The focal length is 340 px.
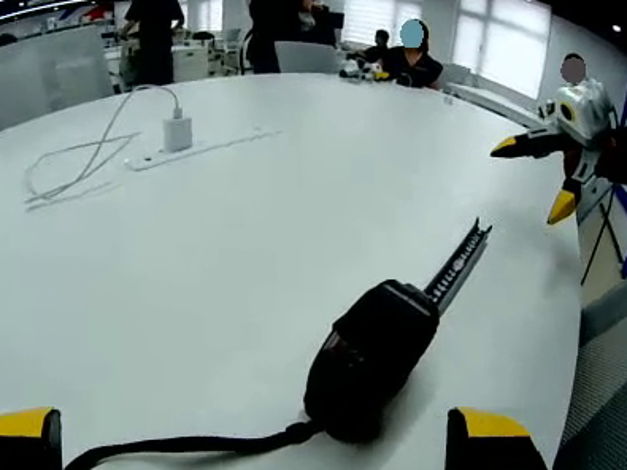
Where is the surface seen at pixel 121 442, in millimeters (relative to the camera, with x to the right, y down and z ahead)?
(-111, 124, 149)

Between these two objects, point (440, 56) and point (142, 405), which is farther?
point (440, 56)

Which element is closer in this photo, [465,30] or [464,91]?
[464,91]

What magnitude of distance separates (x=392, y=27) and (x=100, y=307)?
6445 millimetres

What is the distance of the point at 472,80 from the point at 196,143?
5.256 meters

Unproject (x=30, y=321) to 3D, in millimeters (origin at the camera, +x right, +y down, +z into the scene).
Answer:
(-231, 69, 198)

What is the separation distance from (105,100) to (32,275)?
80.1cm

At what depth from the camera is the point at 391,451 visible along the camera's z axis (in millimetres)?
177

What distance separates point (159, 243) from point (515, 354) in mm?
362

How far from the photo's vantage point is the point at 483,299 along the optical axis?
31.6 cm

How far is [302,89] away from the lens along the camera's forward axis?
106.9cm

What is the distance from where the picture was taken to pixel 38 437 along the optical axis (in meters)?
0.059

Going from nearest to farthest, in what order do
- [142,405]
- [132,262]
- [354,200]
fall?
[142,405] → [132,262] → [354,200]

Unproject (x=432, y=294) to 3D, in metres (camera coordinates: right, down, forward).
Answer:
(0.107, 0.051, 0.284)

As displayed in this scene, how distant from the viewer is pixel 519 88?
4143 millimetres

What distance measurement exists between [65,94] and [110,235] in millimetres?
863

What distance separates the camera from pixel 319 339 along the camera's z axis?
24.8 cm

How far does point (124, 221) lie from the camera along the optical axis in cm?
33.0

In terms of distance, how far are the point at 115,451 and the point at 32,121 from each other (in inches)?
37.67

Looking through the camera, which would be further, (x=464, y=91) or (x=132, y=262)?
(x=464, y=91)

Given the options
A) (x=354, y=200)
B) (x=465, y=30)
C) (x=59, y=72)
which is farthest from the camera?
(x=465, y=30)

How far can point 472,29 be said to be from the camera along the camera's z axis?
4286 mm

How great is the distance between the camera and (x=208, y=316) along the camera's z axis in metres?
0.246
